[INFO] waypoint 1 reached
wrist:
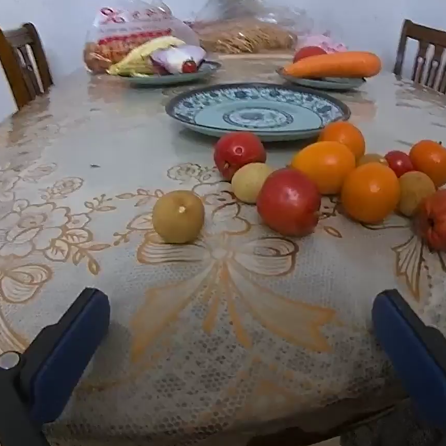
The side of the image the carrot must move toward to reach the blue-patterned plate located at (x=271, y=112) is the left.
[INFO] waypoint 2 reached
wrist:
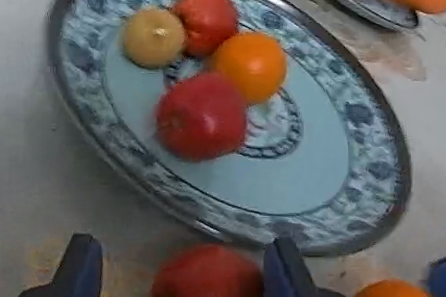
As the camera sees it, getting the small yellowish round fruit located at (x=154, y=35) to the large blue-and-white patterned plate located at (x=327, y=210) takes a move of 0.068 m to the right, 0.069 m down and 0.005 m back.
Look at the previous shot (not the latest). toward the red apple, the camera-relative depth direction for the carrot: closer
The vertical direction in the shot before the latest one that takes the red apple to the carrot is up.
